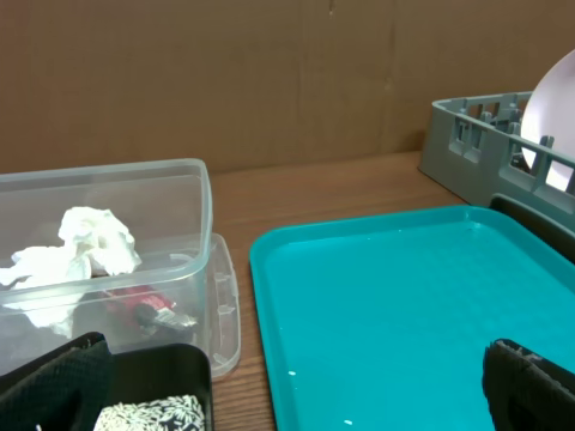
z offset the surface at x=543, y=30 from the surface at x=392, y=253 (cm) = 20.8
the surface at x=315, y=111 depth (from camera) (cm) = 60.2
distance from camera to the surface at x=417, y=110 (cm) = 63.8
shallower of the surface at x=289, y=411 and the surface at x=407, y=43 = surface at x=289, y=411
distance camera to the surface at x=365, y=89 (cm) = 60.1
